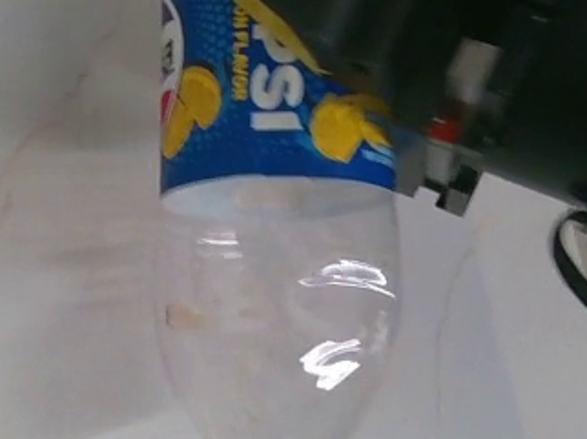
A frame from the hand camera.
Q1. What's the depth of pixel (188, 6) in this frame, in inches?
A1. about 7.3 in

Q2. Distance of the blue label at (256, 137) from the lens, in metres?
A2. about 0.177 m

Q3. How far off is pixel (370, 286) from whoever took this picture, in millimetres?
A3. about 184 mm

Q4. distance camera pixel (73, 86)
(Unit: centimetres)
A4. about 25.3 cm

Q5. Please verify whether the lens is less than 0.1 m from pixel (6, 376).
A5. no

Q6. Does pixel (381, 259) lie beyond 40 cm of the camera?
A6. no

